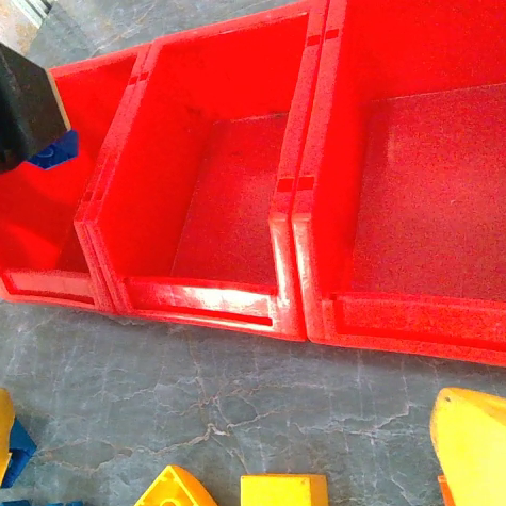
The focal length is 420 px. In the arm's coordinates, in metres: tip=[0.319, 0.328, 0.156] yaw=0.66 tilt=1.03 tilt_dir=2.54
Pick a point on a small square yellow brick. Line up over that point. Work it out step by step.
Small square yellow brick: at (267, 492)
Spot straight below the gripper: (352, 446)
Offset right in the image ~ -0.033 m
Offset up in the image ~ -0.019 m
Image right, in the arm's axes = (cos(yaw), sin(yaw)) = (cos(0.66), sin(0.66)) = (0.790, 0.613)
Image up, in the arm's axes = (-sin(yaw), cos(yaw)) = (-0.613, 0.790)
Move = offset right * image right + offset up * image up = -0.033 * (0.790, 0.613) + (-0.019) * (-0.613, 0.790) = (-0.014, -0.035) m
Target = tip + move = (0.319, 0.328) + (-0.014, -0.035) = (0.305, 0.293) m
Length of the move = sqrt((-0.014)**2 + (-0.035)**2) = 0.038 m
Lined up to begin with (within 0.02 m)? 0.038 >= 0.02, so no
